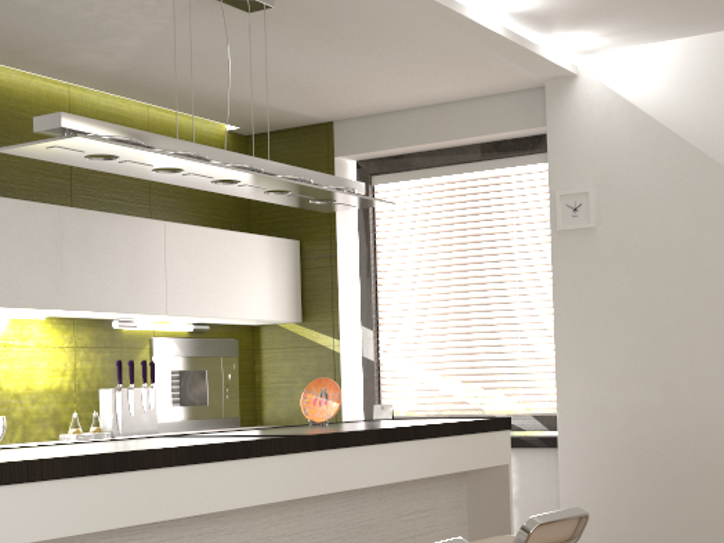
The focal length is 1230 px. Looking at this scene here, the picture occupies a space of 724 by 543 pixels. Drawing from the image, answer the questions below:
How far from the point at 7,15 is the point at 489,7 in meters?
1.82

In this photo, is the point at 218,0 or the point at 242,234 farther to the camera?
the point at 242,234

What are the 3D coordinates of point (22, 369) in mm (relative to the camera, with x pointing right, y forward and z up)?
(-1451, 5272, -422)

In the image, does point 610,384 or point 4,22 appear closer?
point 4,22

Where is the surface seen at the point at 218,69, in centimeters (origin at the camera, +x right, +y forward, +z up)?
(-62, 537, 87)

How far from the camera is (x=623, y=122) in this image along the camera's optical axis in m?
5.48

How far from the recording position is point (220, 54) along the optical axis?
513 centimetres

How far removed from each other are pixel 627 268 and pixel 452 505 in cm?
132

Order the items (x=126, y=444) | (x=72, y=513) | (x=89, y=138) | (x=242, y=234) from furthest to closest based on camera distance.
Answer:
1. (x=242, y=234)
2. (x=126, y=444)
3. (x=89, y=138)
4. (x=72, y=513)

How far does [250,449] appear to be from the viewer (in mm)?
3613

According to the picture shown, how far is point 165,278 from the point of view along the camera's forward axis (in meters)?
5.59

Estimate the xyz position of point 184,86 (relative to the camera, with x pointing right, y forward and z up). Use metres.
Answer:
(-0.80, 5.64, 0.83)

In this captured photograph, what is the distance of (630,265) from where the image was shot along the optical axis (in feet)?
17.8

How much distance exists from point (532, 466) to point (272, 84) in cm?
214

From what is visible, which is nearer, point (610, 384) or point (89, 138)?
point (89, 138)

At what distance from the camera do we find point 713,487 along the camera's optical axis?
5148 millimetres

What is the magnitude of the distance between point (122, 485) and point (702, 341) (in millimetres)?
2942

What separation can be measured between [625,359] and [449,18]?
1731 millimetres

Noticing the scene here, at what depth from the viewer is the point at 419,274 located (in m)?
6.35

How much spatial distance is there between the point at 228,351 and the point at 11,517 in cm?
359

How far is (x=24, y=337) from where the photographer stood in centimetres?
529

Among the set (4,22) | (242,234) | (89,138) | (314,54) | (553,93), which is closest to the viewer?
(89,138)

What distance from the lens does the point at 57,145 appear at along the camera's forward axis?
350cm
